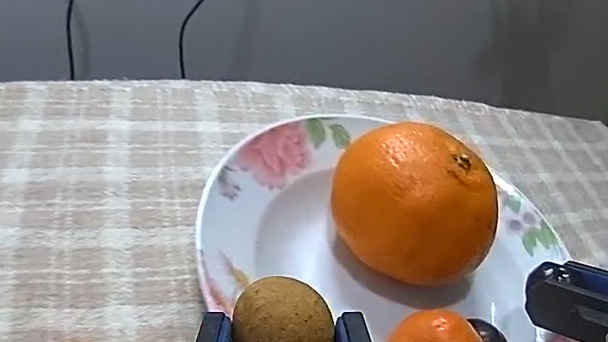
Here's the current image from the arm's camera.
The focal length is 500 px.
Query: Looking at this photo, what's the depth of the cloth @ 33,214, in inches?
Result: 7.8
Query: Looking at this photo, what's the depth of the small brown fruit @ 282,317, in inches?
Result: 4.3
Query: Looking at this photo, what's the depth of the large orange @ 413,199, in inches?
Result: 7.1
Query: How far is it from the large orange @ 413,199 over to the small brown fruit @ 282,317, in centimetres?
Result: 9.0
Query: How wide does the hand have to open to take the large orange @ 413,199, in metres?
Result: 0.069
